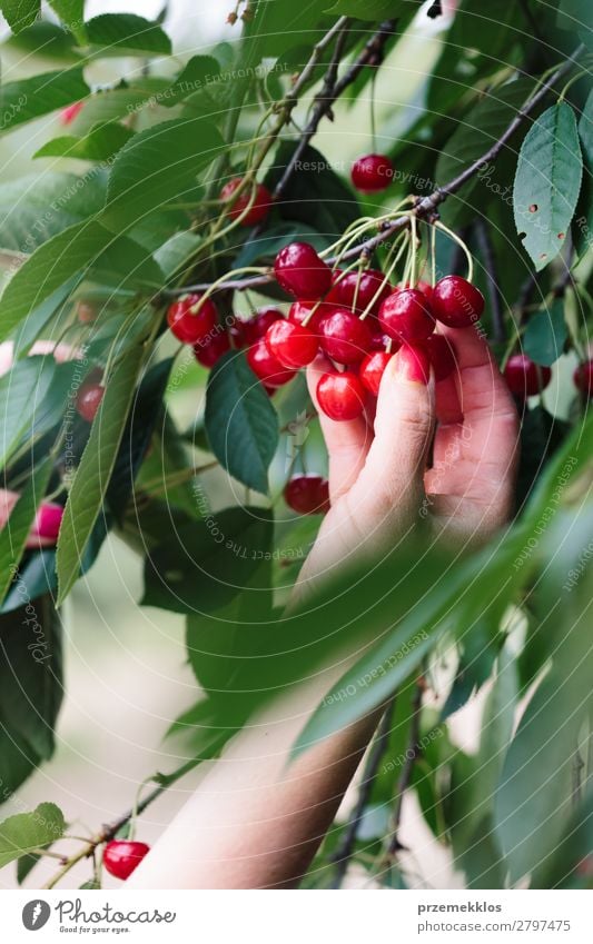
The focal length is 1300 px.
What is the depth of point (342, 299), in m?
0.482
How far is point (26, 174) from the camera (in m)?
0.519
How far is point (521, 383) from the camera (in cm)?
54.0
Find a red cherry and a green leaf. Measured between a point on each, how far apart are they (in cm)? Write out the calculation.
Red cherry: pixel (302, 271), depth ≈ 46.9 cm
Green leaf: pixel (96, 470), depth ≈ 50.4 cm
Offset in the image plane ≈ 10.7 cm
Depth offset = 50.4 − 46.9 = 3.5 cm
Total distance = √(offset in the image plane² + depth offset²) = √(10.7² + 3.5²) = 11.3 cm
